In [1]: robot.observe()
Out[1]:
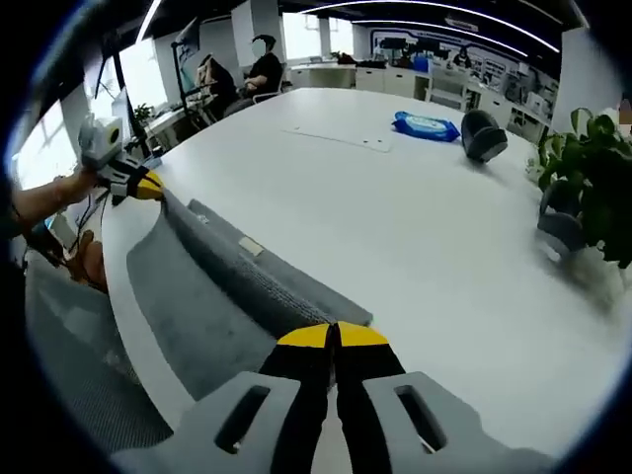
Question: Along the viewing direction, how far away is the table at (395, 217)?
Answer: 0.9 feet

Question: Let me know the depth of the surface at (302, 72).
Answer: 8.1 feet

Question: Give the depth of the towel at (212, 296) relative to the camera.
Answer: 0.7 feet

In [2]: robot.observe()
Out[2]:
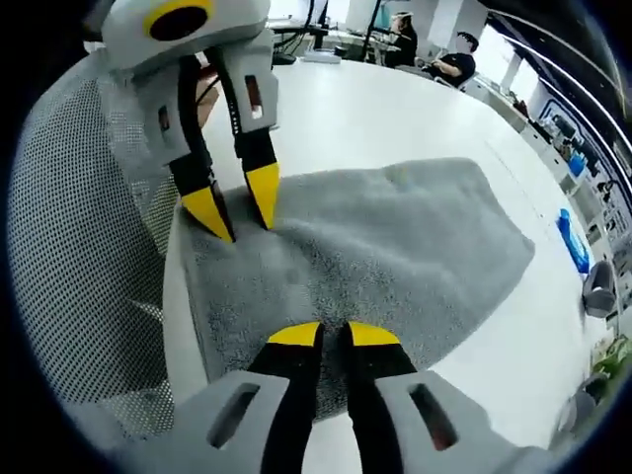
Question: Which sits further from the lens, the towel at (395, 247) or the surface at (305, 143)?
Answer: the surface at (305, 143)

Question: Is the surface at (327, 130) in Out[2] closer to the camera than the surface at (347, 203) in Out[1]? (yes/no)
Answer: yes

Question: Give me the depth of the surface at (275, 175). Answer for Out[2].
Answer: 0.4 feet

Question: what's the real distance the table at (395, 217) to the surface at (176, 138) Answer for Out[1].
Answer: 10.1 feet

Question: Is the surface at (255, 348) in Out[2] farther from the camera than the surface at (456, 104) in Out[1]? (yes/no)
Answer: no

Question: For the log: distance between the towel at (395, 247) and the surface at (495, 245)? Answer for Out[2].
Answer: 0.5 feet

